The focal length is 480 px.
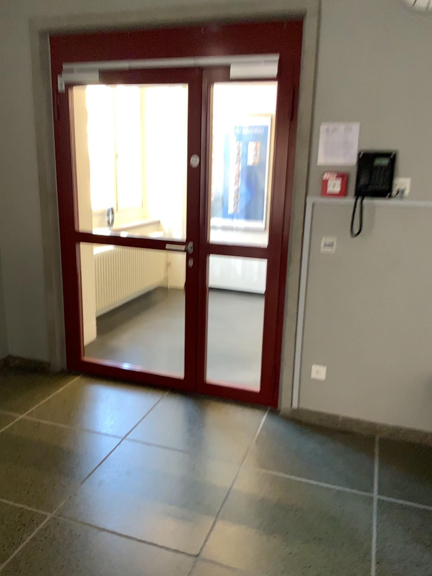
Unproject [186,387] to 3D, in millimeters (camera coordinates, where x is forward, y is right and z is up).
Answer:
(3355, -199, -739)

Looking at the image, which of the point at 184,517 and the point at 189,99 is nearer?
the point at 184,517

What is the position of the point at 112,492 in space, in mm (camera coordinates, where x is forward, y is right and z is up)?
(2350, -504, -1037)

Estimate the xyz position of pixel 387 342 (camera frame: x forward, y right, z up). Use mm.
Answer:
(2836, 1019, -358)

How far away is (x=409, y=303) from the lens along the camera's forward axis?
274cm

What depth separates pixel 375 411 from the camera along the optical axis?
295cm

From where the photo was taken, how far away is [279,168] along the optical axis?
286cm

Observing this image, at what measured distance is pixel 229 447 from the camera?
2.76 metres

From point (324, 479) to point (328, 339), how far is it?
0.82 m

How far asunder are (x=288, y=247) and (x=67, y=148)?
5.66 ft

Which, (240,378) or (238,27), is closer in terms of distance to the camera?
(238,27)

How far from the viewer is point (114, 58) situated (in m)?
3.00

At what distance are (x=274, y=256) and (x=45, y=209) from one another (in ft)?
5.50

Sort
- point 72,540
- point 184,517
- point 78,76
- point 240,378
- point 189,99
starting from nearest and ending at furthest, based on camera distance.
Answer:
point 72,540 → point 184,517 → point 189,99 → point 78,76 → point 240,378

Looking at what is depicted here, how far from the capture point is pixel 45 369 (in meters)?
3.74

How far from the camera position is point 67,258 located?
3.47 m

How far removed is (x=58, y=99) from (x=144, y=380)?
2.04m

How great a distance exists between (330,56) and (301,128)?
398mm

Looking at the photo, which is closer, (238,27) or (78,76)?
(238,27)

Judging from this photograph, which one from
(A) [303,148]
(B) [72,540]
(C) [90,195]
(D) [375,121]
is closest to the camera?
(B) [72,540]

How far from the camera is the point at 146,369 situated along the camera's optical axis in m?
3.59

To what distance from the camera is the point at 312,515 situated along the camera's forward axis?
2.23 metres

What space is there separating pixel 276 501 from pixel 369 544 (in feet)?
1.48
